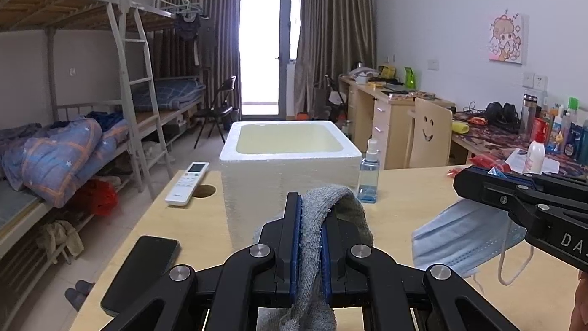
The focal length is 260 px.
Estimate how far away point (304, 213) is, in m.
0.102
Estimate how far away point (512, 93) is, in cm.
113.1
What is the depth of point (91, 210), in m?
1.179
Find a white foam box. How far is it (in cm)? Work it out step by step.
Position in the image: (267, 160)
Edges: (223, 188), (358, 170)
Span in the image = √((358 - 223)² + (188 - 170)²) = 136 px
Real span ≈ 16.9 cm
Distance from the camera = focal length × real span / span in the image = 260 × 16.9 / 136 = 32.3 cm
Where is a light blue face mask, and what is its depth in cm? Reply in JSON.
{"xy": [469, 234], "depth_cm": 14.8}
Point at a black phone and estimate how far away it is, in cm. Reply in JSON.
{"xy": [150, 256], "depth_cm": 29.6}
